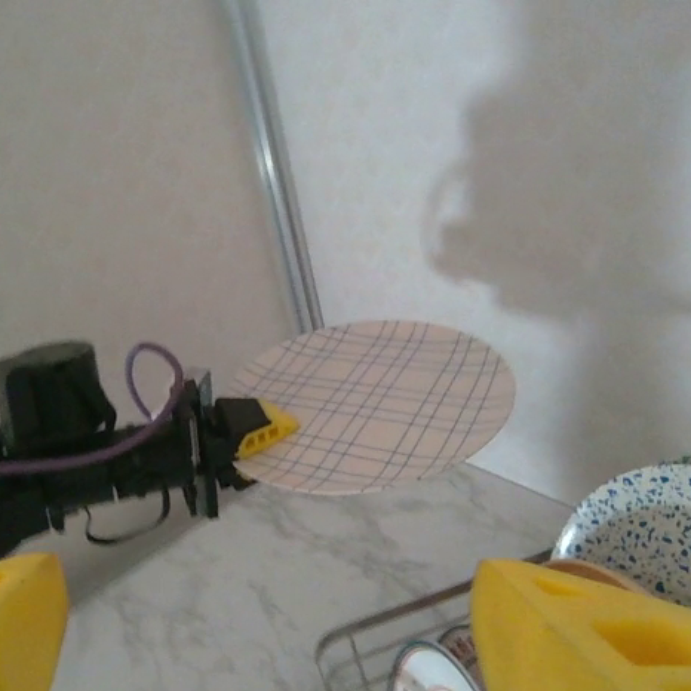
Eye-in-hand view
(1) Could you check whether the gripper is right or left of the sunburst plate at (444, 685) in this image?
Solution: left
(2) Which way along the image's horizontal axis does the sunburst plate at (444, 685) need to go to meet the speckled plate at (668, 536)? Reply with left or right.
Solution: right
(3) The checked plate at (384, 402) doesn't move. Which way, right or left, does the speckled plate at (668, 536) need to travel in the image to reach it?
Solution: left
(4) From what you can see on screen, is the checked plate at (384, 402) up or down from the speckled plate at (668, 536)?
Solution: up
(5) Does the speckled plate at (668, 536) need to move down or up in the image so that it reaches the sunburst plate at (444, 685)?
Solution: down
